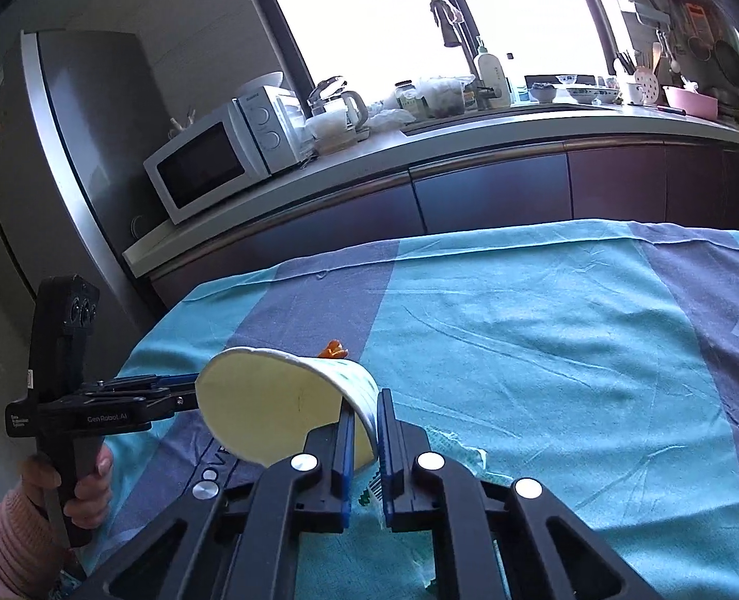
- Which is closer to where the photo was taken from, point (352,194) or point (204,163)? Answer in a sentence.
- That would be point (352,194).
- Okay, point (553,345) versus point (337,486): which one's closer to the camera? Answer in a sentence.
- Point (337,486) is closest.
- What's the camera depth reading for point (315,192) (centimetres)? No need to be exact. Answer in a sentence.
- Its depth is about 60 cm.
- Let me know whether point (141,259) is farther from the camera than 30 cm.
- Yes
